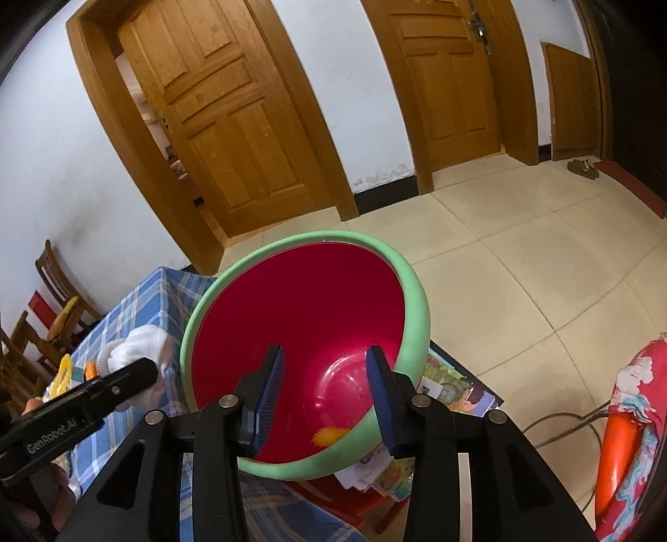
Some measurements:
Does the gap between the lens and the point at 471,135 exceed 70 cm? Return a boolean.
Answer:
True
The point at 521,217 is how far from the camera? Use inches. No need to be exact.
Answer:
36 in
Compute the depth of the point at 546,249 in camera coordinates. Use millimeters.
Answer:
752 mm
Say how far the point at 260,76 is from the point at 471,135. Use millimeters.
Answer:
1335 mm
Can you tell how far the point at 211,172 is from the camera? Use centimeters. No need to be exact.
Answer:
136 cm
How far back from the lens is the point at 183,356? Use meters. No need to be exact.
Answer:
0.23 m
